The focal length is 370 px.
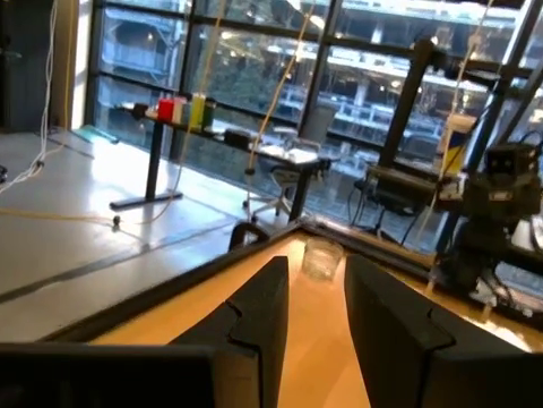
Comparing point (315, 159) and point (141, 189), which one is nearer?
point (315, 159)

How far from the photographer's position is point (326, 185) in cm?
365.4

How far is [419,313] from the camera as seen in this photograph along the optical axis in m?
0.068

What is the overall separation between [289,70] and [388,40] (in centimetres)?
92.5

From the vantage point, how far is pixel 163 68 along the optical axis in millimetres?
4208

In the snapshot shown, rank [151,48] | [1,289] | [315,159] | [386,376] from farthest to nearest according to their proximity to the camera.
1. [151,48]
2. [315,159]
3. [1,289]
4. [386,376]

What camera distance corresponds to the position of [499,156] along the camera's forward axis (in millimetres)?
575

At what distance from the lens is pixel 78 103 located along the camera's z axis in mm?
4621

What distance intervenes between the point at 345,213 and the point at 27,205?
2664 mm

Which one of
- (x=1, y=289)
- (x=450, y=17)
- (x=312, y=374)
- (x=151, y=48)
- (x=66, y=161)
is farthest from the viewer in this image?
(x=151, y=48)

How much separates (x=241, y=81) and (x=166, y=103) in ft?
4.989

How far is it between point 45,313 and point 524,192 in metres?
1.852

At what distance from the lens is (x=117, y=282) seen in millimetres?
1991

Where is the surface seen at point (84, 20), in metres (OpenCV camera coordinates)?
(-2.193, -2.142, 4.279)

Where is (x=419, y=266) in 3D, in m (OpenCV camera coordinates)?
(0.317, 0.135, 0.781)

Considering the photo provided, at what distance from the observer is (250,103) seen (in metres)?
3.810

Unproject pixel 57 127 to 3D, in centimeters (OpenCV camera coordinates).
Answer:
(-268.8, -95.8, 457.7)

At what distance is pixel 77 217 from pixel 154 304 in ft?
7.969

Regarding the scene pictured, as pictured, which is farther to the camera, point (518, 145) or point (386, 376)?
point (518, 145)

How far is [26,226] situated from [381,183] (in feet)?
7.409

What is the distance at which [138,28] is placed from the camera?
166.84 inches

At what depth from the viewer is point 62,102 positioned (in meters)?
4.422

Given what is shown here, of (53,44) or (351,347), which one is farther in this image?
(53,44)
